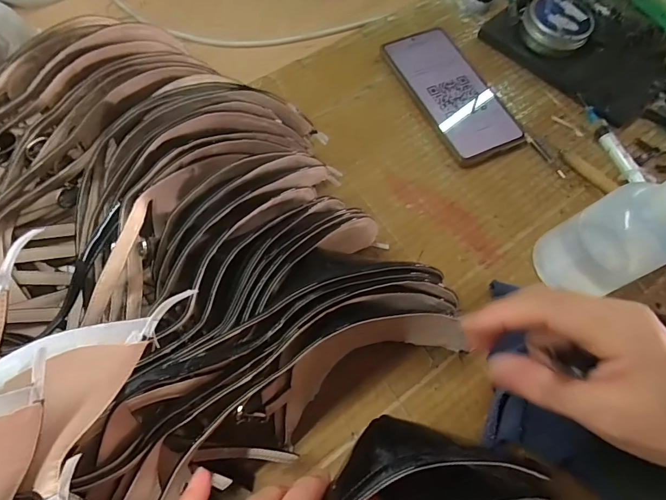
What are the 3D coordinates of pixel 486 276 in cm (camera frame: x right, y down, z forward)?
(12.8, 2.2, 34.4)

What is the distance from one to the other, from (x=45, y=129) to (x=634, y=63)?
55.6 cm

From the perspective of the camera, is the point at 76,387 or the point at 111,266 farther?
the point at 111,266

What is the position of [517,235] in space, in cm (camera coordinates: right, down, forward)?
(16.0, -1.3, 35.8)

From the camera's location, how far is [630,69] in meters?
0.436

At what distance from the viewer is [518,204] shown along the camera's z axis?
0.374 meters

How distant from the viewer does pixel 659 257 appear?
0.284m

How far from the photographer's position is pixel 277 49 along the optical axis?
0.430 metres

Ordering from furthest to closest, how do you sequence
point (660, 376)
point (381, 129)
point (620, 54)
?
point (620, 54) > point (381, 129) > point (660, 376)

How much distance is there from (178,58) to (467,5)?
343 millimetres

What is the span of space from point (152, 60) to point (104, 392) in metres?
0.265

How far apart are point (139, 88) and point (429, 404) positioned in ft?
1.067

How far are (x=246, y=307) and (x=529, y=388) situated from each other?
0.156 meters

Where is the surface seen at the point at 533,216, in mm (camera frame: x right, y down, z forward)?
(180, -30, 370)

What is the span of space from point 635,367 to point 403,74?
334mm

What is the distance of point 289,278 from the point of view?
0.249 meters

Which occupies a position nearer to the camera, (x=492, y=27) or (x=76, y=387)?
(x=76, y=387)

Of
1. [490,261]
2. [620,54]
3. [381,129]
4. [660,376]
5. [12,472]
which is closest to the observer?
[12,472]

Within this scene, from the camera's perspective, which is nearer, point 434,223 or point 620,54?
point 434,223

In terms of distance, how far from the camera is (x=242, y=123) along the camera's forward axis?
26.7 cm

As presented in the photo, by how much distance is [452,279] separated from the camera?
0.343 meters

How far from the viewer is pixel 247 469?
0.269 meters

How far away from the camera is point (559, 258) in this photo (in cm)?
32.8
